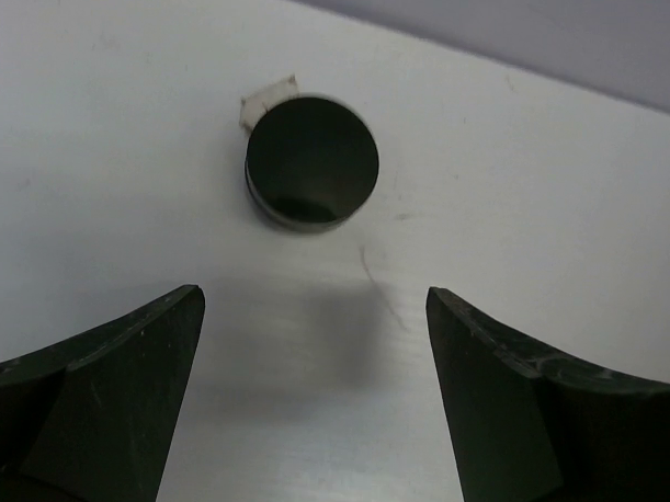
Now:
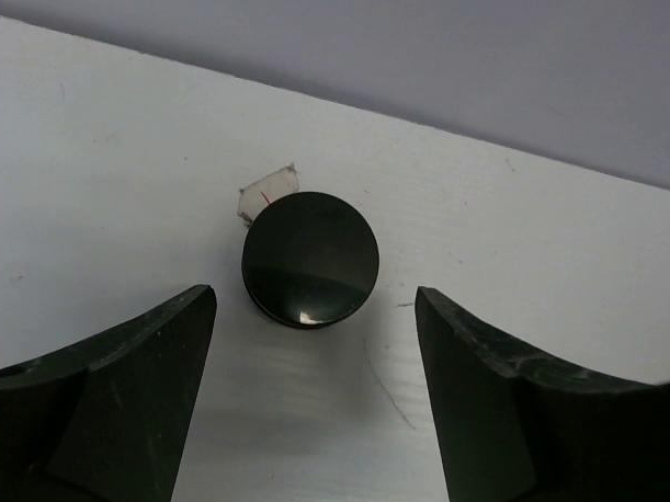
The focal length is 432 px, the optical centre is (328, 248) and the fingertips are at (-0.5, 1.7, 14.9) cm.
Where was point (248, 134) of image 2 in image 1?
[248, 44]
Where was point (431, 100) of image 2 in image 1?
[432, 11]
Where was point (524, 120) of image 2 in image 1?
[525, 34]
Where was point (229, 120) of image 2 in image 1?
[229, 29]
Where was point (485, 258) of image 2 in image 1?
[482, 175]
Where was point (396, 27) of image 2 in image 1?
out of view
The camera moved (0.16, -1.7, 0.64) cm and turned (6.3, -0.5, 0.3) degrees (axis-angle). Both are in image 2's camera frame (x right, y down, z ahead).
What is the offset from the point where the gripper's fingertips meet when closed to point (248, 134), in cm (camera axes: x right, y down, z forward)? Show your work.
In image 1: (248, 44)
Lens distortion: small
With the camera's turn undone = (248, 44) rotated by (-6.3, 0.5, -0.3) degrees = (254, 100)
Disparity in y = 100 - 134 = -34 px
Pixels from centre = 100 - 248 = -148 px
Depth = (focal length × move down - pixels from centre × move ahead) / disparity = (432 × (-1.7) - (-148) × 0.64) / (-34) = (-734.4 - (-94.72)) / (-34) = -639.68 / (-34) = 18.8 cm
Right of the camera = (x - centre x) × depth / focal length = (248 - 328) × 18.8 / 432 = -3.5 cm
Down from the camera = (y - centre y) × depth / focal length = (134 - 248) × 18.8 / 432 = -5.0 cm
Offset = (right, down, depth) - fingertips = (-3.5, -5.0, 18.8) - (-0.5, 1.7, 14.9) = (-3.0, -6.7, 3.9) cm
Between the fingers? no
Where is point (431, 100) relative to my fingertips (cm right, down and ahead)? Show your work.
In image 1: (432, 11)
Lens distortion: small
With the camera's turn undone = (432, 11) rotated by (-6.3, 0.5, -0.3) degrees = (429, 69)
Disparity in y = 69 - 100 = -31 px
Pixels from centre = 69 - 248 = -179 px
Depth = (focal length × move down - pixels from centre × move ahead) / disparity = (432 × (-1.7) - (-179) × 0.64) / (-31) = (-734.4 - (-114.56)) / (-31) = -619.84 / (-31) = 20.0 cm
Right of the camera = (x - centre x) × depth / focal length = (431 - 328) × 20.0 / 432 = 4.8 cm
Down from the camera = (y - centre y) × depth / focal length = (100 - 248) × 20.0 / 432 = -6.9 cm
Offset = (right, down, depth) - fingertips = (4.8, -6.9, 20.0) - (-0.5, 1.7, 14.9) = (5.3, -8.6, 5.1) cm
Between the fingers? no
